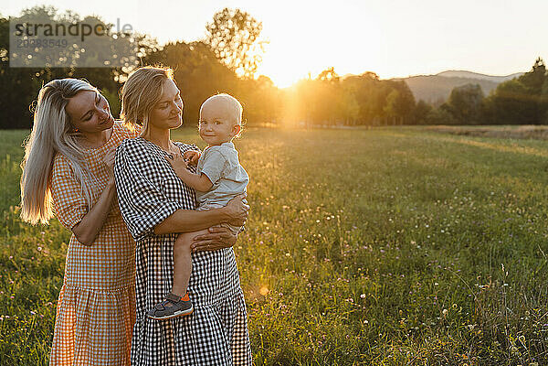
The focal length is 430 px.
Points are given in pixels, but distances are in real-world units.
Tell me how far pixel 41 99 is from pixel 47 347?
255cm

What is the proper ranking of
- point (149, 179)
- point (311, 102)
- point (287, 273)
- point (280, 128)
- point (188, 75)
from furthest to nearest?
1. point (311, 102)
2. point (280, 128)
3. point (188, 75)
4. point (287, 273)
5. point (149, 179)

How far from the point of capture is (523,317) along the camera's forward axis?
13.4ft

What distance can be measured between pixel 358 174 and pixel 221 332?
1131 cm

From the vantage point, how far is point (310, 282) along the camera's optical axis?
17.5 ft

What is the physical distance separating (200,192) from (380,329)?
8.64 feet

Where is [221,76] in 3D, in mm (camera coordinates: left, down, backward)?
(6119, -12398, -50375)

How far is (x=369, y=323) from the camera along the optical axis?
14.7 feet

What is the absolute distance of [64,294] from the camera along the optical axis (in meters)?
2.87

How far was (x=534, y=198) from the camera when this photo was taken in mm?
9555

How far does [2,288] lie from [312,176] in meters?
9.36

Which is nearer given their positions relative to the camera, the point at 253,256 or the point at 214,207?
the point at 214,207

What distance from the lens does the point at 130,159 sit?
7.82ft

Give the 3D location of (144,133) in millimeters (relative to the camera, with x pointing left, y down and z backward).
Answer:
(766, -295, -2562)

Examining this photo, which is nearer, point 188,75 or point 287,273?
point 287,273

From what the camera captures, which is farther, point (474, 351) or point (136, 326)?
point (474, 351)

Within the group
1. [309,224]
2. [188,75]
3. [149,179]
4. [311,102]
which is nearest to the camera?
[149,179]

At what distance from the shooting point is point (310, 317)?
4422 millimetres

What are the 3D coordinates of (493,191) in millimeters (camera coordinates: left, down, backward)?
(-5255, 208, -10344)

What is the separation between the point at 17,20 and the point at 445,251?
196 ft

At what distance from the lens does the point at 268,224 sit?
25.1ft

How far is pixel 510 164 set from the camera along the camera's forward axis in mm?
15500

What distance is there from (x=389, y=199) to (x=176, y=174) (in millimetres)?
8084
